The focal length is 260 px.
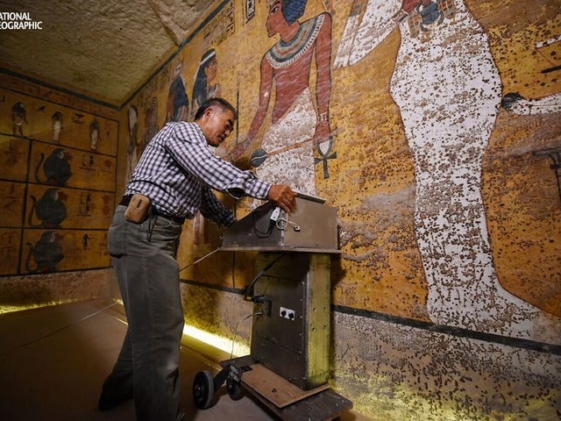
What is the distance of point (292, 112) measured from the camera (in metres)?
2.10

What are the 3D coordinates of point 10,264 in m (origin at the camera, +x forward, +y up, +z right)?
(3.85, -0.80, -4.00)

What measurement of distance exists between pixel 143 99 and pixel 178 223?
12.6 feet

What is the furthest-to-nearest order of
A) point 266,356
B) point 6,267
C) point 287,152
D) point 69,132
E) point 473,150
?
point 69,132, point 6,267, point 287,152, point 266,356, point 473,150

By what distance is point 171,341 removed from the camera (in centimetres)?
128

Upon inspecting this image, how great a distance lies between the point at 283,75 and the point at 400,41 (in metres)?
0.95

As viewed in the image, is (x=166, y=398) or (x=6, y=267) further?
(x=6, y=267)

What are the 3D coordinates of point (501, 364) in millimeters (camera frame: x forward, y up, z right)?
(1142, -665, 955)

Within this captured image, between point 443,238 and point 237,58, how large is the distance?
2.52 meters

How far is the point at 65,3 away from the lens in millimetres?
3030

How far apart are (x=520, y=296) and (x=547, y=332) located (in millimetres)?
150

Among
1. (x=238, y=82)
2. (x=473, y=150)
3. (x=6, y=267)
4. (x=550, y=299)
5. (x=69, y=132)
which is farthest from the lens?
(x=69, y=132)

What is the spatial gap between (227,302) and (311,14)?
2570mm

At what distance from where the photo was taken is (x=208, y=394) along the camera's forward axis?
1.55 metres

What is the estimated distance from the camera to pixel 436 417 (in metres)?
1.28

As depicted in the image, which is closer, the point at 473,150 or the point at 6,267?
the point at 473,150

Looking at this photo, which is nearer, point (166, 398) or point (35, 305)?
point (166, 398)

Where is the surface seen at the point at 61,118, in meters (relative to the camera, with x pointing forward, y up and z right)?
(4.46, 1.57, -3.74)

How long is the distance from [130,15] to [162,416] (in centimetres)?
412

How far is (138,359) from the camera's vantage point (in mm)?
1232

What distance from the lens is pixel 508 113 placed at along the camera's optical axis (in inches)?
47.0

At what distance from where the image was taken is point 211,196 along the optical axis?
6.23 feet

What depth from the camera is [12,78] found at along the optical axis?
407 cm
